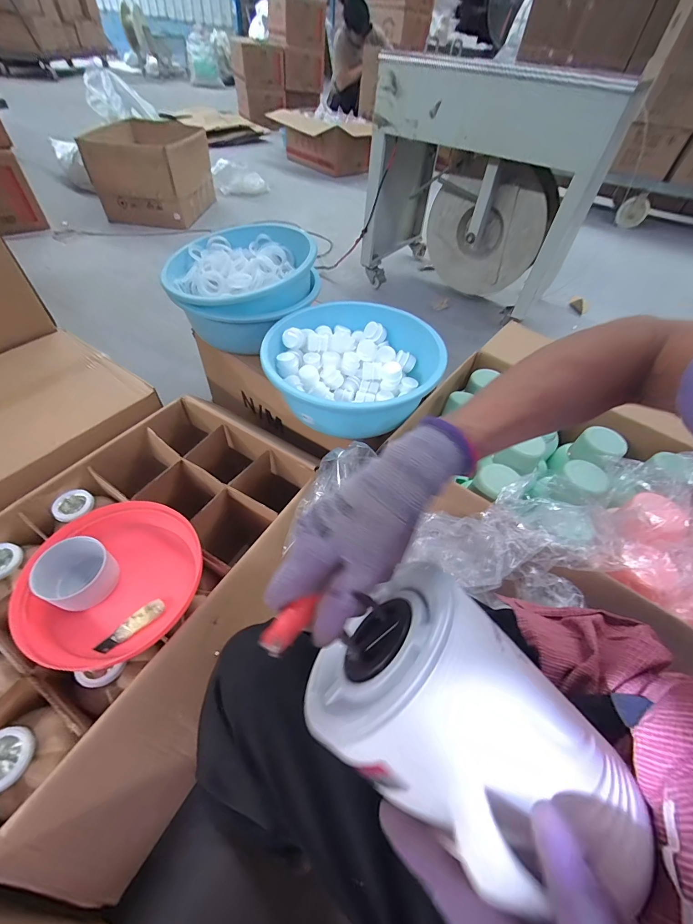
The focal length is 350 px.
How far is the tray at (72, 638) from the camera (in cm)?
50.7
